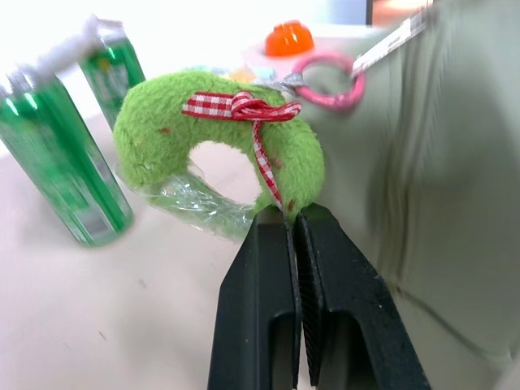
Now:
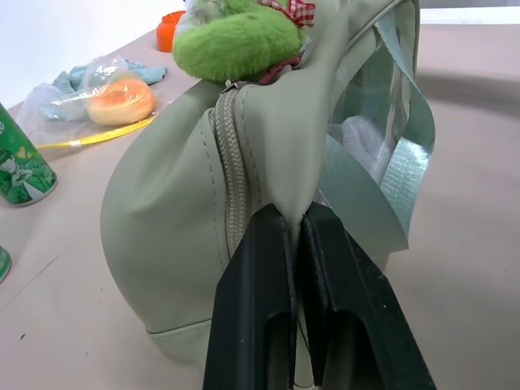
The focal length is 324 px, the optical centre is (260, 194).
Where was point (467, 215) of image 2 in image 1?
out of view
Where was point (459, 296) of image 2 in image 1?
out of view
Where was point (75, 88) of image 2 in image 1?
hidden
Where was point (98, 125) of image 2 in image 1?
hidden
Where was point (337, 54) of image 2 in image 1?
out of view
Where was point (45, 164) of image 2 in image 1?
hidden
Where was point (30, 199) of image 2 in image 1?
hidden
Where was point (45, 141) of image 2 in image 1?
hidden
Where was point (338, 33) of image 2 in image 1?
out of view
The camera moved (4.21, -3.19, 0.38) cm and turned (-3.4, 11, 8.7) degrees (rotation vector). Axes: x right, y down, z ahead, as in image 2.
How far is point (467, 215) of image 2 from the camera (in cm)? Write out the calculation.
Match in image 1: out of view, so can't triangulate
Depth ≈ 24.0 cm
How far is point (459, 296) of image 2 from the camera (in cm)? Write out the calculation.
Match in image 1: out of view, so can't triangulate
Depth ≈ 19.9 cm
